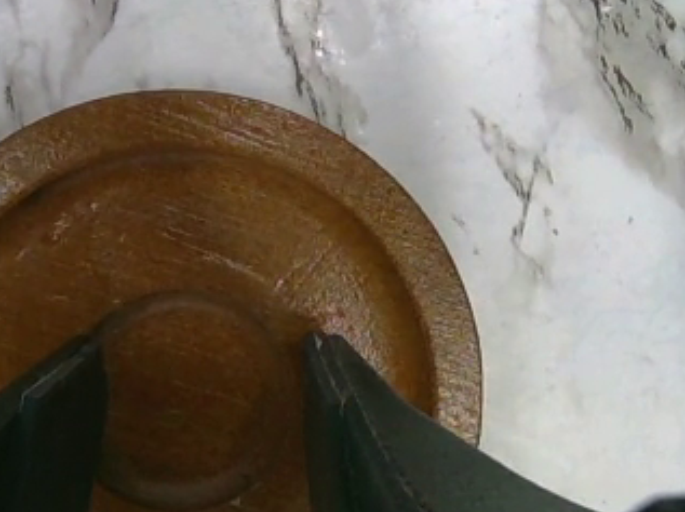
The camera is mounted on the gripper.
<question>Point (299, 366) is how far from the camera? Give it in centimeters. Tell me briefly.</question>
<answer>Seen from the camera, point (299, 366) lies at a depth of 15.5 cm.</answer>
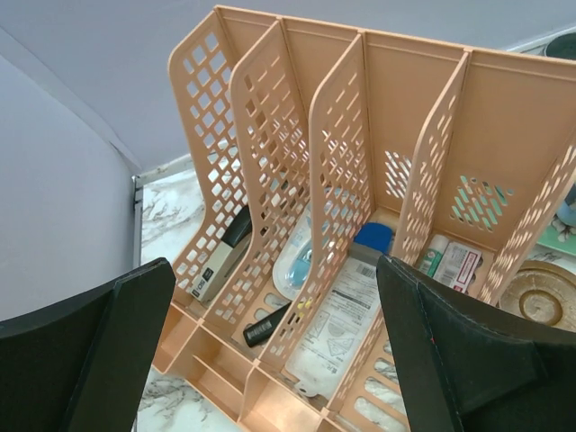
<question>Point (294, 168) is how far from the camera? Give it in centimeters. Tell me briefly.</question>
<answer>Seen from the camera, point (294, 168) lies at a depth of 43.6 cm.</answer>
